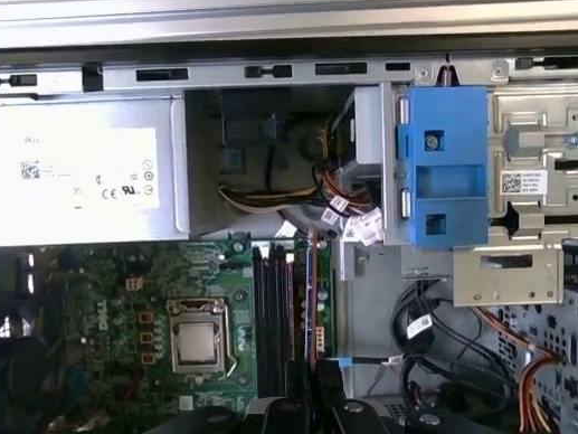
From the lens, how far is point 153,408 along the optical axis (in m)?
0.382

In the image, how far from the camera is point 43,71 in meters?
0.227

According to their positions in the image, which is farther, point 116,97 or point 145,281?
point 145,281

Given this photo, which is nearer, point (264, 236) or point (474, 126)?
point (474, 126)

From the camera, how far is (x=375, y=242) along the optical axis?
0.264m

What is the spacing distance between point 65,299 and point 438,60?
345 mm

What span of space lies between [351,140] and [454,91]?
6.0 cm

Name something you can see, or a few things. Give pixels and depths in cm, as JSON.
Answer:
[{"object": "blue drive bracket", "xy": [442, 164], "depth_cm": 23.0}, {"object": "grey power supply", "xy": [63, 188], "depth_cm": 23.8}]

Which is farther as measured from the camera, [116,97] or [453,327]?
[453,327]

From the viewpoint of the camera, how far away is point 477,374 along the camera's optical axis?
378 millimetres

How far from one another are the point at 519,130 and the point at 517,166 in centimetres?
1.9

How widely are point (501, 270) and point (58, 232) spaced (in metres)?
0.243

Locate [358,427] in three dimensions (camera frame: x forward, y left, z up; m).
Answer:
(0.102, -0.016, -0.050)

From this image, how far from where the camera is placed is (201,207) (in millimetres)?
278

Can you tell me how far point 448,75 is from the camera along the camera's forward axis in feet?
0.761

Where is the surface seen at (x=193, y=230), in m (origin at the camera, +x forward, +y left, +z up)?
(0.250, 0.054, -0.008)

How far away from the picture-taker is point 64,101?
237 mm

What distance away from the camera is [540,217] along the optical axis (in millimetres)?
236
